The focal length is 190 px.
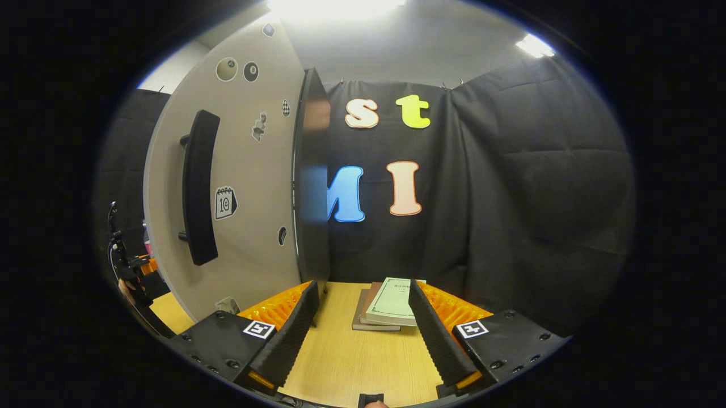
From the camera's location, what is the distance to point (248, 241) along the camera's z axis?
225mm

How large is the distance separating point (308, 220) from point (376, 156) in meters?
0.505

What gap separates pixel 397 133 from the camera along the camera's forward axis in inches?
31.59

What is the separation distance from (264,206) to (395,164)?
65.0 centimetres

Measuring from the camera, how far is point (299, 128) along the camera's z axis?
14.03 inches

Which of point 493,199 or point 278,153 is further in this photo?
point 493,199

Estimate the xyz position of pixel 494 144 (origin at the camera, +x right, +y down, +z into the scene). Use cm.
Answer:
(56.3, -31.4, 59.0)

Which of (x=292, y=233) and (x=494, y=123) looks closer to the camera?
(x=292, y=233)

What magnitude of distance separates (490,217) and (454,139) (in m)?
0.471

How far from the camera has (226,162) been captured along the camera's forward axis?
171mm

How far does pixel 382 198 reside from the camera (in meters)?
0.791

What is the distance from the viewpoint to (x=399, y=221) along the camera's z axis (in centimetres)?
79.0

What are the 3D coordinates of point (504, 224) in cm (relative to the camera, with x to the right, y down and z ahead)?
(56.5, 7.3, 57.2)

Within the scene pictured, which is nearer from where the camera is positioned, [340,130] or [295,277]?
[295,277]

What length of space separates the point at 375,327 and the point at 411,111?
1.078 meters

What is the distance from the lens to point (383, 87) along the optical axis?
0.825 metres

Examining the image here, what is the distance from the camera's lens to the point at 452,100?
0.796 meters

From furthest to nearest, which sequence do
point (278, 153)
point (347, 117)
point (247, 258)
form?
point (347, 117) > point (278, 153) > point (247, 258)

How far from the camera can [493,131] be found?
0.583m

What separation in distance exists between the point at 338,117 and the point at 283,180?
2.144ft

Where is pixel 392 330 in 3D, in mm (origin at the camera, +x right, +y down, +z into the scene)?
(86, 430, 439)

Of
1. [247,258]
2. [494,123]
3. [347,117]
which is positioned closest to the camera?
[247,258]

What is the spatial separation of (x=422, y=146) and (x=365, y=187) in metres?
0.364
